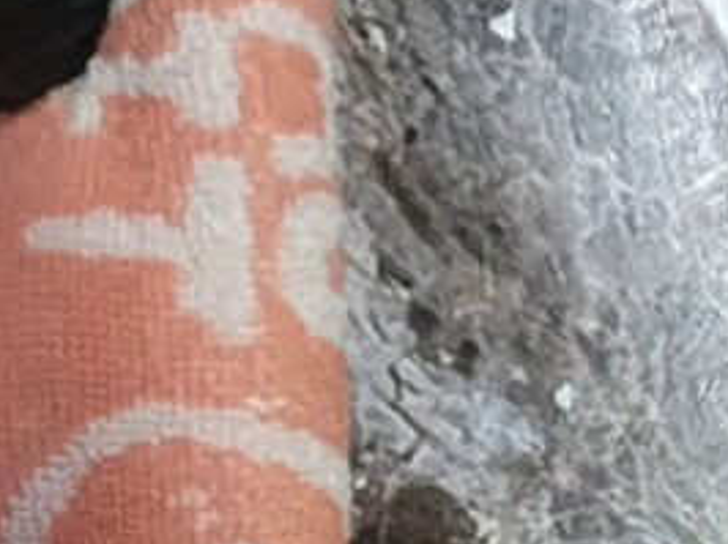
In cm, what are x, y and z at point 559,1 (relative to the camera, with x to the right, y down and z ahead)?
(2.5, -3.4, 11.4)

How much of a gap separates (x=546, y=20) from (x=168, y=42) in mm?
49

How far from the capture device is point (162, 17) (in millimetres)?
92

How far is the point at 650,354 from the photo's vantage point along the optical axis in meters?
0.117

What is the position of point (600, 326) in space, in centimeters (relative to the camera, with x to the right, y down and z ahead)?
(3.0, 0.7, 11.7)

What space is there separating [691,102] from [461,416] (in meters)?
0.050

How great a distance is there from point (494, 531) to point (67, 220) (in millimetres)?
66

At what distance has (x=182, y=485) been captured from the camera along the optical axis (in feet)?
0.300

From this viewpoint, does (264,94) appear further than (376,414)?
No

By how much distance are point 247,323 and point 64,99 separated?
0.102 ft

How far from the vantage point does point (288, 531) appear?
9.4cm

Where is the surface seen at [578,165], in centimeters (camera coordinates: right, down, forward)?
(2.7, -1.3, 11.5)

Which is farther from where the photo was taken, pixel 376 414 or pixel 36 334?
pixel 376 414

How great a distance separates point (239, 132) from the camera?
0.092 m

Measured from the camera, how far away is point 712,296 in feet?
0.382

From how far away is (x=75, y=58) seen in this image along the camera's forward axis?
95mm

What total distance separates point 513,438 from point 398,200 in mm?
34

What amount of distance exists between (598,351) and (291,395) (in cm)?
4.4

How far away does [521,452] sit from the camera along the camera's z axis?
11.8 centimetres

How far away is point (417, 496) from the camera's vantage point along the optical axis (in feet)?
0.388
